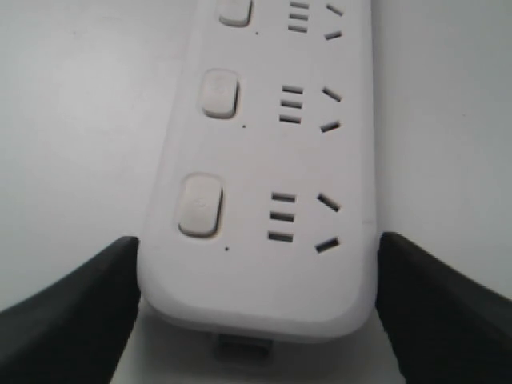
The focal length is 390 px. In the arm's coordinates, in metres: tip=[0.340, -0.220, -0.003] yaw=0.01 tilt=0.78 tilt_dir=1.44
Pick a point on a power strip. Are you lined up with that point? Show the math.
Power strip: pixel (272, 160)
Going straight down, the gripper lands at: (260, 279)
Gap right in the picture ~ 0.002 m
Gap up in the picture ~ 0.035 m
Picture right, in the arm's axes = (cos(yaw), sin(yaw)) = (cos(0.01), sin(0.01)) = (1.000, 0.010)
Picture up, in the arm's axes = (-sin(yaw), cos(yaw)) = (-0.010, 1.000)
Move = gap right * picture right + gap up * picture up = 0.002 * (1.000, 0.010) + 0.035 * (-0.010, 1.000) = (0.002, 0.035) m
New position = tip + move = (0.340, -0.220) + (0.002, 0.035) = (0.342, -0.185) m
Length of the move = sqrt(0.002**2 + 0.035**2) = 0.035 m
Lined up (within 0.02 m)? 0.035 >= 0.02, so no
